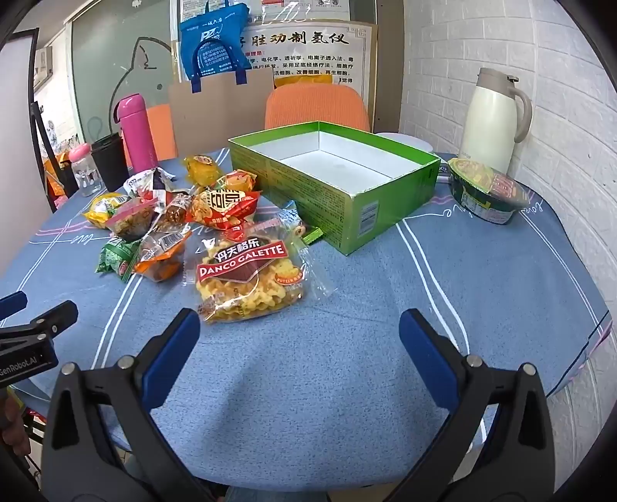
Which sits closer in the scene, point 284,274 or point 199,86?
point 284,274

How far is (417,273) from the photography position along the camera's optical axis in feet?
0.686

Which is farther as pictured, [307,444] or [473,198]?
[473,198]

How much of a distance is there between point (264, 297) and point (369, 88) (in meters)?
1.113

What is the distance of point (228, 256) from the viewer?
0.629 feet

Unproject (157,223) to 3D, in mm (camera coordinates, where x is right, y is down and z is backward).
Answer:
(-183, -27, -271)

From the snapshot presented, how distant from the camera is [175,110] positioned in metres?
0.717

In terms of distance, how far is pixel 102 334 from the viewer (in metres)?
0.155

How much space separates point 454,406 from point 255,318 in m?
0.156

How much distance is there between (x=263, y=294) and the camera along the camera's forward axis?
172 millimetres

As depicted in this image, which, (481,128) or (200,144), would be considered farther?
(200,144)

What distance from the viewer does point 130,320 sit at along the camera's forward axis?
17.2cm

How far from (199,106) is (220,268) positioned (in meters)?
0.813

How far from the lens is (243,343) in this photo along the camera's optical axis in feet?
0.537

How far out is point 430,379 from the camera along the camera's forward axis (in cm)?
7.0

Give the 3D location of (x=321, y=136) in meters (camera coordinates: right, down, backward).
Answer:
(0.048, -0.225, -0.462)

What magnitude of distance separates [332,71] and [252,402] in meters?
1.145

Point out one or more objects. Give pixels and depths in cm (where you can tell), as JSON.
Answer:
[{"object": "clear Danco Galette bag", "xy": [246, 279]}, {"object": "open green box", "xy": [347, 208], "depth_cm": 20.4}, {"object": "instant noodle bowl", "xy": [488, 189], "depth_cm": 25.2}, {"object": "white jug", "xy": [495, 119]}]
